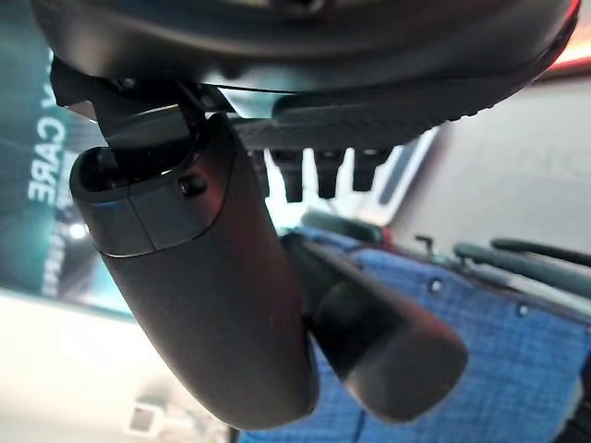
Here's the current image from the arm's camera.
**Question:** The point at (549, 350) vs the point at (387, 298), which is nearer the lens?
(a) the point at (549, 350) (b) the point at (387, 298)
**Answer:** b

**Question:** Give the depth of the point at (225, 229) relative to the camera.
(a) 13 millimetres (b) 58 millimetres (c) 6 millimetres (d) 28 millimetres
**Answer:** b

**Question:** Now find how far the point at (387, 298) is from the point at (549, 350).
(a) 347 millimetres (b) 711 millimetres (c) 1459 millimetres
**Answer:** a

